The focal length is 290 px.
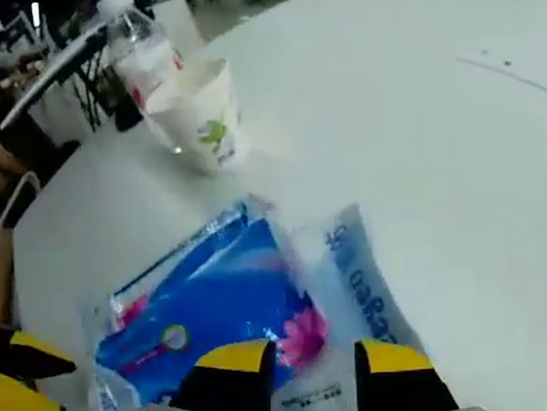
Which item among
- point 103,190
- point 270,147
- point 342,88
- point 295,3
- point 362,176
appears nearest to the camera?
point 362,176

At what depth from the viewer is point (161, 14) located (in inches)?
54.33

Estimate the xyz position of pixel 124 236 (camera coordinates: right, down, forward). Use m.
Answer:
(-0.139, 0.029, 0.249)

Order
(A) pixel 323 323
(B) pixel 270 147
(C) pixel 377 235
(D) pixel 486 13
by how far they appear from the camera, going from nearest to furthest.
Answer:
(A) pixel 323 323 → (C) pixel 377 235 → (B) pixel 270 147 → (D) pixel 486 13

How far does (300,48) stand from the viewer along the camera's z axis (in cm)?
37.3

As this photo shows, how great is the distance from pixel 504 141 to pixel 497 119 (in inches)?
1.20

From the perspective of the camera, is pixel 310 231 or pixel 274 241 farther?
pixel 310 231

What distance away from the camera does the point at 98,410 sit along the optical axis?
137mm

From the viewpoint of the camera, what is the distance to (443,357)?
0.120m

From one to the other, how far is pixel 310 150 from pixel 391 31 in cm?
26.5

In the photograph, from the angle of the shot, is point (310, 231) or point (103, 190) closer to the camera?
point (310, 231)

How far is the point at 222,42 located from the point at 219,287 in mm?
494

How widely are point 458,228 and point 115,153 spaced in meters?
0.396

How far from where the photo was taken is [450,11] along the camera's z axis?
358 millimetres

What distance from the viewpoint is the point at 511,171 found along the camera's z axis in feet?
0.543

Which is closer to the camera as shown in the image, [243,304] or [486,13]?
[243,304]

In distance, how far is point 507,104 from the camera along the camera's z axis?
203mm

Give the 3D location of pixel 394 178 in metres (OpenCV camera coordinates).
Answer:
(0.085, -0.019, 0.197)

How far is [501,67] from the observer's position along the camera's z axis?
0.775 feet

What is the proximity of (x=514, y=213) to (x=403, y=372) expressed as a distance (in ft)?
0.469

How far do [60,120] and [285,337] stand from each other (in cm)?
164.5

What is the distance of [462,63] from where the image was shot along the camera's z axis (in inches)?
10.13

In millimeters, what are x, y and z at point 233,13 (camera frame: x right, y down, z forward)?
(-575, -2429, 3168)
